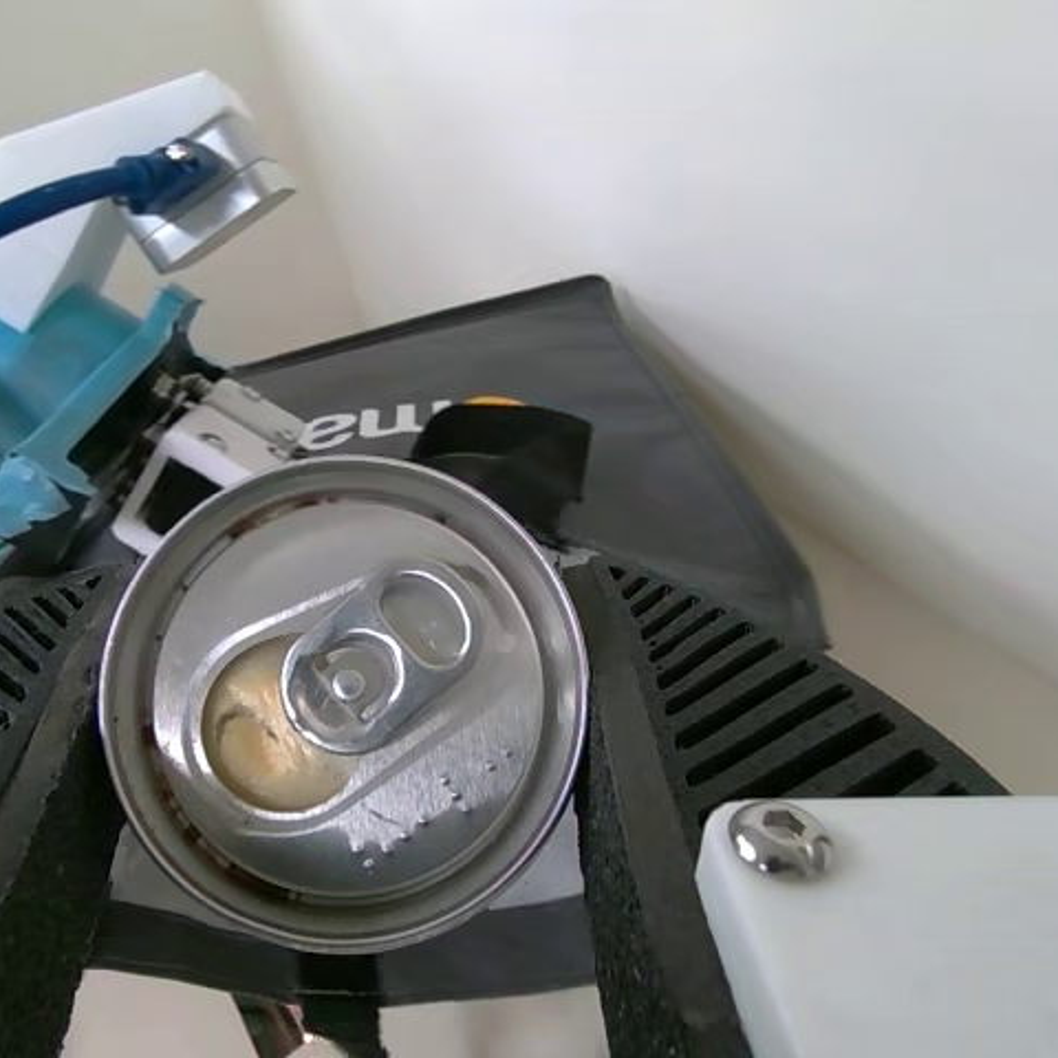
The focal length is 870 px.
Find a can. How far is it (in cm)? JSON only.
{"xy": [342, 673], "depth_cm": 9.6}
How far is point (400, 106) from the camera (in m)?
0.687
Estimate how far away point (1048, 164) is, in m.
0.318
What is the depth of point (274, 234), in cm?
87.4
